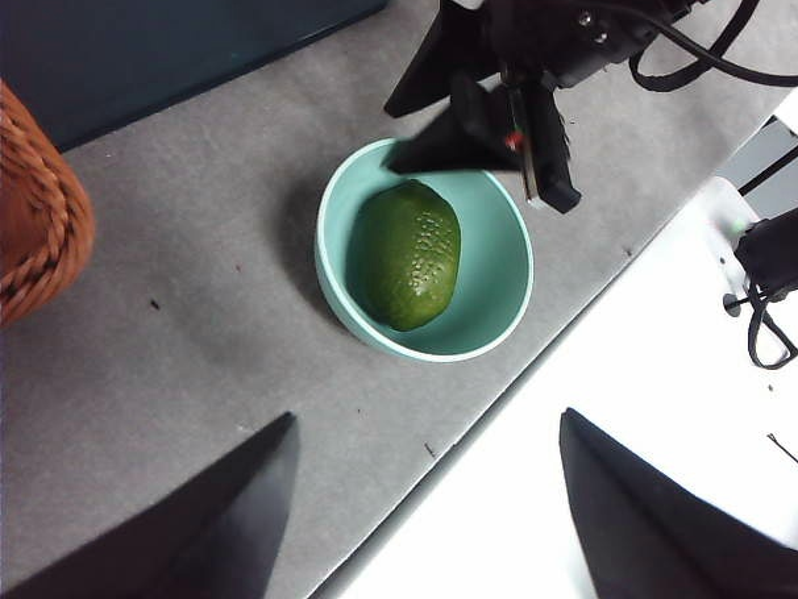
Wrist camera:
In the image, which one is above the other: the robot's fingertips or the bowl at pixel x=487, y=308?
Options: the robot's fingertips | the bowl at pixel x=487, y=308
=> the bowl at pixel x=487, y=308
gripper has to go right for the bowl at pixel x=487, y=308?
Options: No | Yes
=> Yes
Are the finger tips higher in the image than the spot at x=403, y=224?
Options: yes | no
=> no
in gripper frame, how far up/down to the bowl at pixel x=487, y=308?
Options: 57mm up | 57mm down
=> 57mm down
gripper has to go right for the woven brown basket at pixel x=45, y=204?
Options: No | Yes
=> No
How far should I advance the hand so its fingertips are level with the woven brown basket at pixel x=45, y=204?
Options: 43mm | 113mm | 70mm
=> 113mm
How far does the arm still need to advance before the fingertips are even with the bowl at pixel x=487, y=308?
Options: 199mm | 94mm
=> 199mm
